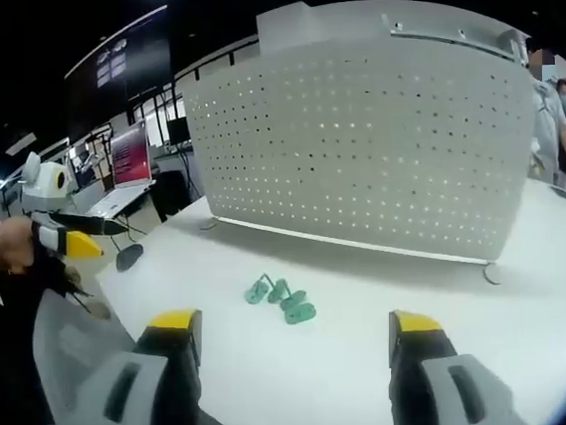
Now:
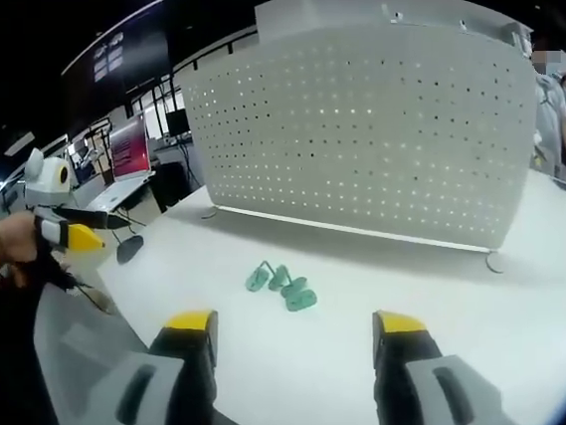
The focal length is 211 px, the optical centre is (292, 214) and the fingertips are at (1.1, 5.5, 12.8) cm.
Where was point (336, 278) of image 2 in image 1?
[335, 291]
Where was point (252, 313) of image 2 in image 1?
[251, 325]
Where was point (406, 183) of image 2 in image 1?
[404, 197]
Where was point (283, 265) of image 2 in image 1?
[282, 278]
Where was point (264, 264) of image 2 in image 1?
[263, 277]
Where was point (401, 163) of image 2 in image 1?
[399, 177]
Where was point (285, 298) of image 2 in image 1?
[285, 310]
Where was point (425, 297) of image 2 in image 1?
[423, 309]
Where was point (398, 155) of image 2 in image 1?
[396, 169]
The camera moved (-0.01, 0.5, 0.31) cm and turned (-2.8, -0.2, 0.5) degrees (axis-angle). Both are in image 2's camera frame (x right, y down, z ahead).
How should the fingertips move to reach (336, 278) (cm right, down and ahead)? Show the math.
In image 1: (335, 291)
Lens distortion: small
With the camera's turn undone = (335, 291) rotated by (2.8, 0.2, -0.5) degrees = (336, 279)
Disparity in y = 279 - 278 = 1 px, too small to triangulate
Depth ≈ 31.7 cm
Right of the camera ≈ 7.0 cm
Down from the camera ≈ 10.0 cm
Offset = (right, down, depth) - fingertips = (7.0, 10.0, 31.7) - (1.1, 5.5, 12.8) = (5.9, 4.5, 18.9) cm
Between the fingers? no
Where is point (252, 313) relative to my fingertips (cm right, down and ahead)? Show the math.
In image 1: (251, 325)
Lens distortion: too large to triangulate
Depth ≈ 28.0 cm
Right of the camera ≈ -5.8 cm
Down from the camera ≈ 14.3 cm
Offset = (right, down, depth) - fingertips = (-5.8, 14.3, 28.0) - (1.1, 5.5, 12.8) = (-6.9, 8.8, 15.2) cm
Between the fingers? no
